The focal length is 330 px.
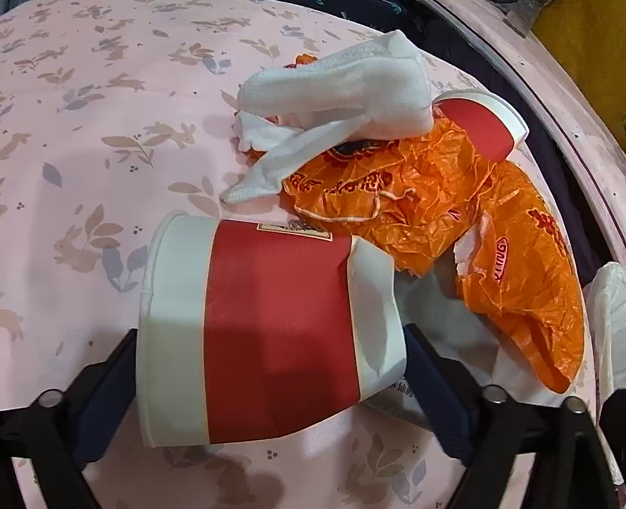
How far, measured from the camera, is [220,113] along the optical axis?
176 millimetres

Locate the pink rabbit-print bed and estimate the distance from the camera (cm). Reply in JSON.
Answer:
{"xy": [5, 155], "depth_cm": 11.8}

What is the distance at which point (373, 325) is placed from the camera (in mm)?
100

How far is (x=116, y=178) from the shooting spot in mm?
136

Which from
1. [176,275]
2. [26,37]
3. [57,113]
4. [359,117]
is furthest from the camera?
[26,37]

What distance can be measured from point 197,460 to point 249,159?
5.80 inches

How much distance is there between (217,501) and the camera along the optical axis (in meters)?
0.097

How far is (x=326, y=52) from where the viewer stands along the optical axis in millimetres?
248

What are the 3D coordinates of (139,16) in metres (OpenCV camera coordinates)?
(-0.149, -0.215, 0.205)

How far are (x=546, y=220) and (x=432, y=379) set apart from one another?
98 mm

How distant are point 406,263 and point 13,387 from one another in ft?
0.595

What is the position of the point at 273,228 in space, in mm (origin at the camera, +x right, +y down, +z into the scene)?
(-14, -9, 115)

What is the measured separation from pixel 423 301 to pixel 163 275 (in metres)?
0.113

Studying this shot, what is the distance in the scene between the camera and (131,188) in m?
0.137

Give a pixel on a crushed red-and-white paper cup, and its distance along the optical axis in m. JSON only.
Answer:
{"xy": [269, 331], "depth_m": 0.095}

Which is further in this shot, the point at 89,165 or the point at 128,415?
the point at 89,165

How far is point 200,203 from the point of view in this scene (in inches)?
5.80

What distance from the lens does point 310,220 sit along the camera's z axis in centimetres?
14.9

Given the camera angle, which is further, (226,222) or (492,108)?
(492,108)
